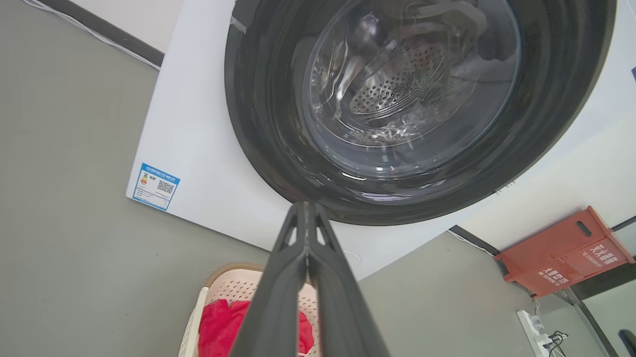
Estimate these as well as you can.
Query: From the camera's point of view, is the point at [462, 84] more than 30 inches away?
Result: Nope.
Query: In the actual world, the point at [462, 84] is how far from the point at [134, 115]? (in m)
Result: Approximately 0.725 meters.
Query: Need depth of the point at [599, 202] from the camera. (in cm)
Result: Approximately 108.2 centimeters.
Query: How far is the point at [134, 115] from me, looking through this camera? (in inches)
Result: Approximately 25.3 inches.
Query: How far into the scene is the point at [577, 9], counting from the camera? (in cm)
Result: Approximately 26.4 centimeters.
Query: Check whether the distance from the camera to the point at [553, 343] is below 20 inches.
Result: Nope.
